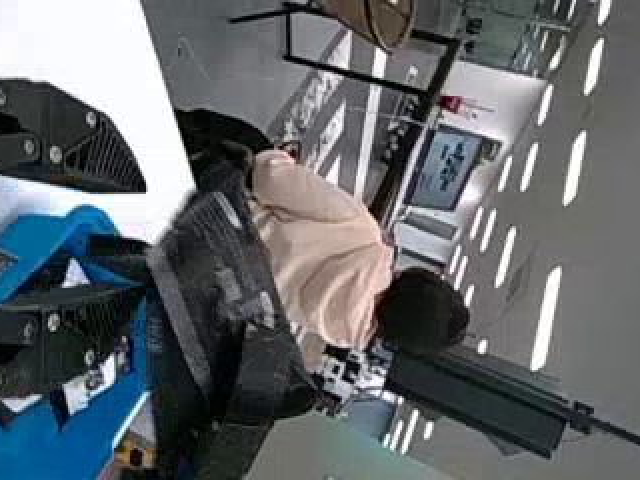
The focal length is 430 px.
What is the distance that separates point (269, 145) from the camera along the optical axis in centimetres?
137.7

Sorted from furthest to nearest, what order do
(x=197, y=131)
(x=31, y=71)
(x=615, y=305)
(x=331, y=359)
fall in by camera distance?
(x=331, y=359), (x=615, y=305), (x=197, y=131), (x=31, y=71)

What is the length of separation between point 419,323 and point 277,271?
0.382 meters

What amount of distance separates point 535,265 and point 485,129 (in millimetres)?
4313

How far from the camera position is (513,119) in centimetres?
907.5

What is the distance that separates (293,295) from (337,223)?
0.217 meters

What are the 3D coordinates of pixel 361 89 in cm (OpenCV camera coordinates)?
(41.7, -157.6, 454.8)

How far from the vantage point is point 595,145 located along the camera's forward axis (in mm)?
5619

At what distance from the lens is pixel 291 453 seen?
236.4 cm

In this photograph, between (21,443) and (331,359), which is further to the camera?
(331,359)

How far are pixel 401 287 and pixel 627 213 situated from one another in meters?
4.044

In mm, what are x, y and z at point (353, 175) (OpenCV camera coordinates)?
(427, -872, 5855)

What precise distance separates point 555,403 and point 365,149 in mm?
4544

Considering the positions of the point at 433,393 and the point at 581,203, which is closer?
the point at 433,393

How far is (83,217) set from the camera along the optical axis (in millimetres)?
328

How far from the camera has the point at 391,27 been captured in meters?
1.802

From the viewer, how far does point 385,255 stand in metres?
1.074

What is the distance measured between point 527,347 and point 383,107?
11.123 feet

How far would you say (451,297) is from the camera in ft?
3.727

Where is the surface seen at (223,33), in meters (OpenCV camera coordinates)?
(-0.427, -0.911, 1.860)

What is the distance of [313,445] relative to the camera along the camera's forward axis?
241.7cm

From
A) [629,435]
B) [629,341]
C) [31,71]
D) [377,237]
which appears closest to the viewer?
[31,71]

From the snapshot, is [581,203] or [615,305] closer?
[615,305]
